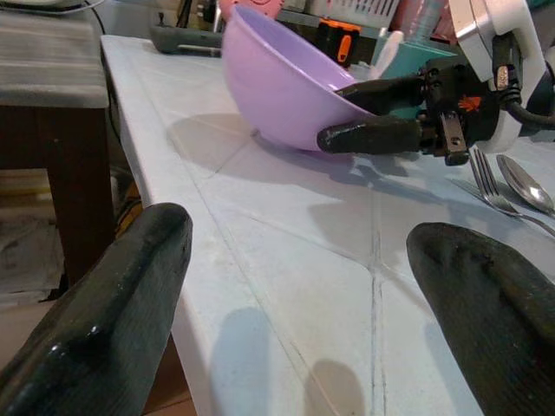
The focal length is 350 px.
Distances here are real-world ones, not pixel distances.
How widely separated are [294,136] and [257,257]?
110 mm

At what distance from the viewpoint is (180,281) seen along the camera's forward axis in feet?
0.308

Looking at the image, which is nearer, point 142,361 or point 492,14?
point 142,361

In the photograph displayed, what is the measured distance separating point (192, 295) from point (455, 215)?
196mm

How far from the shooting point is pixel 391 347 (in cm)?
14.3

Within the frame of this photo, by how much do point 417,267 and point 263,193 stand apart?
14.1 cm

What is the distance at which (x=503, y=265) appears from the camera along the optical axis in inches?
2.78

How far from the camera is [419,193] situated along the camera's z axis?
0.270 m

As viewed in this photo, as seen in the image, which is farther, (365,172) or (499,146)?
(365,172)

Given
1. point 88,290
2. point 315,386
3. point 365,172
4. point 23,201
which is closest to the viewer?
point 88,290

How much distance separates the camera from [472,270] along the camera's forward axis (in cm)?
7.5

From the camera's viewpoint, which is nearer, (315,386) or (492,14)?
(315,386)

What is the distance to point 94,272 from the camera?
6.5cm

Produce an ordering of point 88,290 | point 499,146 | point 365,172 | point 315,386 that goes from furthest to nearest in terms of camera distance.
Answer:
point 365,172
point 499,146
point 315,386
point 88,290

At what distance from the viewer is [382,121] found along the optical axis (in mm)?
218

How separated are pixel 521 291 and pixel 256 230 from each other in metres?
0.142

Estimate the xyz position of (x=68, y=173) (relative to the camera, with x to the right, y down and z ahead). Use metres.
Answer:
(-0.236, -0.038, 0.386)

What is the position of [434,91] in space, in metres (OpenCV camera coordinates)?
(0.096, -0.073, 0.219)

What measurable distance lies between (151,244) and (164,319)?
0.019 meters

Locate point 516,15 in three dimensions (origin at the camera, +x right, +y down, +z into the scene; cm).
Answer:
(10.1, -8.3, 15.0)

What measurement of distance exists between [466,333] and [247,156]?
0.216m

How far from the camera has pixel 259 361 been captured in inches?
5.00

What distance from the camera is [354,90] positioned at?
0.252 metres
